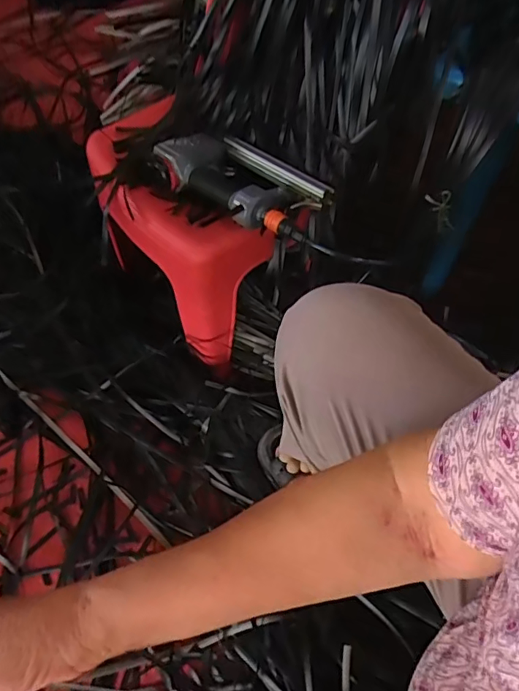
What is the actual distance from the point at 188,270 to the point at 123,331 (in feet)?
0.938

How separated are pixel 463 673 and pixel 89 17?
2.131m

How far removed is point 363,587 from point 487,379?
20.5 centimetres

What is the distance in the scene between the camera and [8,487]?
81.7 cm

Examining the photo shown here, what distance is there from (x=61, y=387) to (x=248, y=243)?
47.3 centimetres

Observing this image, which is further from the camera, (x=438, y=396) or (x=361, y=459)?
(x=438, y=396)

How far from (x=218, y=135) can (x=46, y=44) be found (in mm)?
1179

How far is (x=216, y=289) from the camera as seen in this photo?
0.757m

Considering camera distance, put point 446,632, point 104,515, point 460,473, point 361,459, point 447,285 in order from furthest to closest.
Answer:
point 447,285
point 104,515
point 446,632
point 361,459
point 460,473

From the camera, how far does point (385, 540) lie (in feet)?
1.011

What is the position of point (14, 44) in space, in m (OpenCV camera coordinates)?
(-0.782, -0.959, 1.603)

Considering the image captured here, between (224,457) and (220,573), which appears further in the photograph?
(224,457)

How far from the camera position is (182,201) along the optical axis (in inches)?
29.54

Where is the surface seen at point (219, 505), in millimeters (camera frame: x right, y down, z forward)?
(-63, 253, 795)

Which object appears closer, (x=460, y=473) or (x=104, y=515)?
(x=460, y=473)

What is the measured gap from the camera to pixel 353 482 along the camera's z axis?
12.48 inches

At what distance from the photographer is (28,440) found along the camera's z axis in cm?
85.4

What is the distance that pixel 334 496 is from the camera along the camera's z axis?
0.314m

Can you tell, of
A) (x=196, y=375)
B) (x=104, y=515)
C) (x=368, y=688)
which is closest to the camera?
(x=368, y=688)

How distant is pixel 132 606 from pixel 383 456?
0.179m

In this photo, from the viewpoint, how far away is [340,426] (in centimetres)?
43.3

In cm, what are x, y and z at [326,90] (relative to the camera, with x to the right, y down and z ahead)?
(9.2, -35.1, 69.0)

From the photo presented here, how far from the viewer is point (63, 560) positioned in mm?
761
